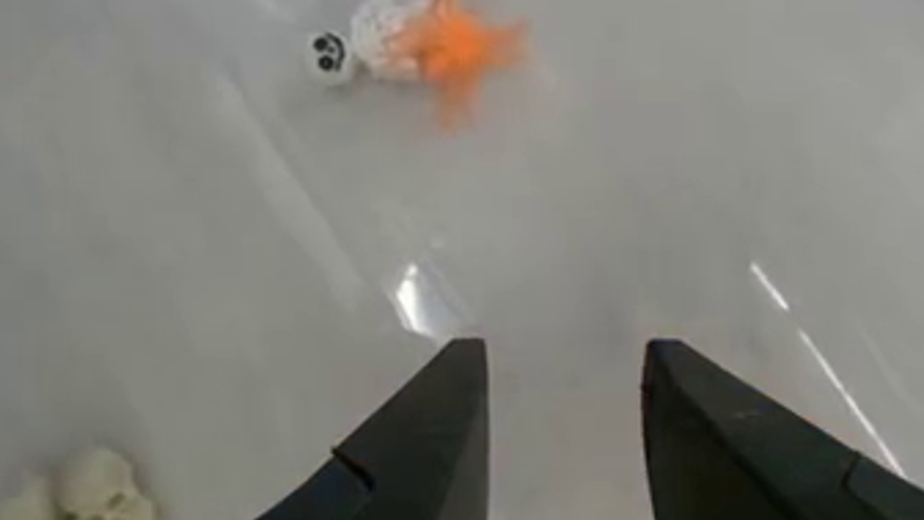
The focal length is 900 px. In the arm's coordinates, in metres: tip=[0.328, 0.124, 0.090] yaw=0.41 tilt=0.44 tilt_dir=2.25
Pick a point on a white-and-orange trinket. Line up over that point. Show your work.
White-and-orange trinket: at (411, 34)
Spot straight below the gripper: (598, 347)
Gap right in the picture ~ -0.041 m
Gap up in the picture ~ 0.070 m
Picture right, in the arm's axes = (cos(yaw), sin(yaw)) = (cos(0.41), sin(0.41)) = (0.917, 0.399)
Picture up, in the arm's axes = (-sin(yaw), cos(yaw)) = (-0.399, 0.917)
Move = gap right * picture right + gap up * picture up = -0.041 * (0.917, 0.399) + 0.070 * (-0.399, 0.917) = (-0.066, 0.048) m
Target = tip + move = (0.328, 0.124) + (-0.066, 0.048) = (0.262, 0.172) m
Distance to move = sqrt((-0.066)**2 + 0.048**2) = 0.082 m
Lined up before moving (within 0.02 m)? 0.082 >= 0.02, so no
